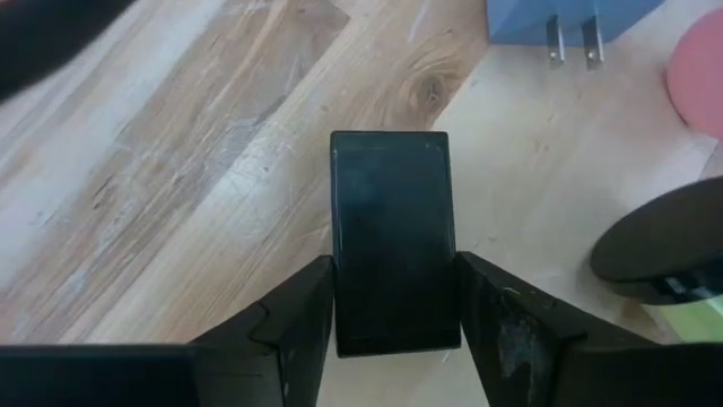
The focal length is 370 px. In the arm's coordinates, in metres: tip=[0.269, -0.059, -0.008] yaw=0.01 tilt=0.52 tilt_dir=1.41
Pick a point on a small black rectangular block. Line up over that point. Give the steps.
Small black rectangular block: at (393, 215)
Where the gripper would land: (397, 270)
Gap right in the image ≈ -0.003 m
Gap up in the image ≈ 0.016 m
Image right, in the arm's axes = (cos(yaw), sin(yaw)) = (cos(0.01), sin(0.01)) = (1.000, 0.010)
Image up, in the arm's axes = (-sin(yaw), cos(yaw)) = (-0.010, 1.000)
Move = gap right · image right + gap up · image up = -0.003 · (1.000, 0.010) + 0.016 · (-0.010, 1.000) = (-0.003, 0.016) m
Goal = tip + move = (0.269, -0.059) + (-0.003, 0.016) = (0.266, -0.043) m
Distance to move = √((-0.003)² + 0.016²) = 0.016 m
Already lined up (within 0.02 m)? 0.016 < 0.02, so yes
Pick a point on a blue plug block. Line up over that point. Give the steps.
Blue plug block: at (565, 17)
Where the gripper would land: (397, 270)
Gap right in the image ≈ 0.052 m
Gap up in the image ≈ 0.078 m
Image right, in the arm's axes = (cos(yaw), sin(yaw)) = (cos(0.01), sin(0.01)) = (1.000, 0.010)
Image up, in the arm's axes = (-sin(yaw), cos(yaw)) = (-0.010, 1.000)
Move = gap right · image right + gap up · image up = 0.052 · (1.000, 0.010) + 0.078 · (-0.010, 1.000) = (0.051, 0.079) m
Goal = tip + move = (0.269, -0.059) + (0.051, 0.079) = (0.320, 0.020) m
Distance to move = √(0.051² + 0.079²) = 0.094 m
Already lined up (within 0.02 m)? 0.094 ≥ 0.02, so no
